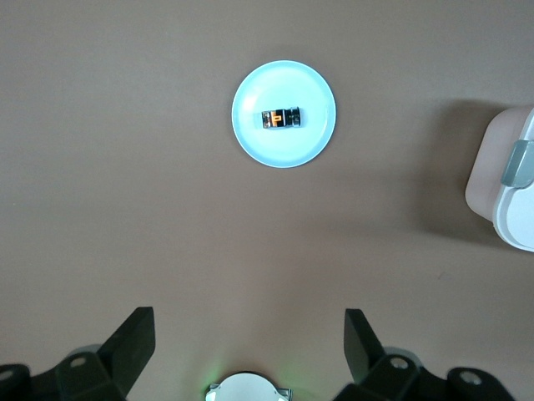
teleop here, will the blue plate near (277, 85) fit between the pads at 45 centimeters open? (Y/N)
Y
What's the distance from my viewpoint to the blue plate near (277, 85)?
About 57.6 centimeters from the camera.
